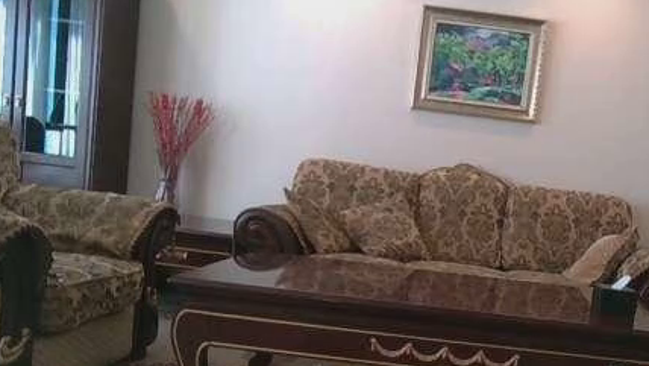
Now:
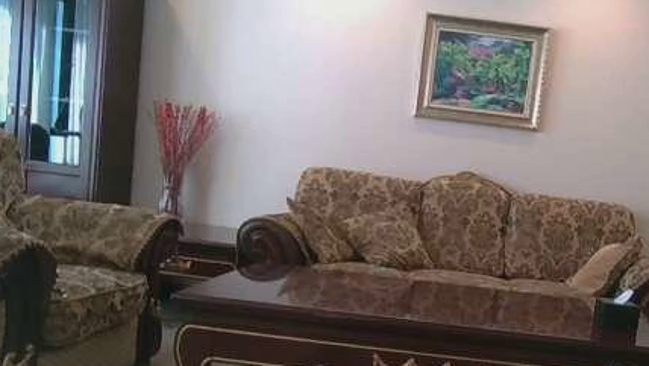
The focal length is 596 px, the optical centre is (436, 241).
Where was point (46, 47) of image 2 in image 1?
[41, 38]
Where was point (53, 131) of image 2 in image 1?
[49, 123]
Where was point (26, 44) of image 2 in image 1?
[21, 35]
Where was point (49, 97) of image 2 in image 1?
[44, 89]
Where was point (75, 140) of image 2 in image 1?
[70, 132]
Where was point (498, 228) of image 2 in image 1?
[495, 220]
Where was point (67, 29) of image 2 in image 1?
[62, 20]
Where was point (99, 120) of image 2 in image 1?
[95, 112]
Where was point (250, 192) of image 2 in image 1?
[247, 183]
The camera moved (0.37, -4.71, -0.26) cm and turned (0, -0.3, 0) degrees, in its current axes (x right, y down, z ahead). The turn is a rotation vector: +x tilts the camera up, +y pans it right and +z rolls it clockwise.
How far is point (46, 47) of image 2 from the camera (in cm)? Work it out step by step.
In image 1: (41, 38)
Lens distortion: small
With the camera's turn undone = (41, 38) rotated by (0, 0.3, 0) degrees = (45, 39)
Shift in y = 39 - 47 = -8 px, too small to triangulate
Depth: about 341.8 cm
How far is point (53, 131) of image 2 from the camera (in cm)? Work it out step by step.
In image 1: (49, 123)
Lens distortion: small
With the camera's turn undone = (49, 123) rotated by (0, 0.3, 0) degrees = (53, 123)
Shift in y = 123 - 131 = -8 px, too small to triangulate
Depth: about 349.0 cm
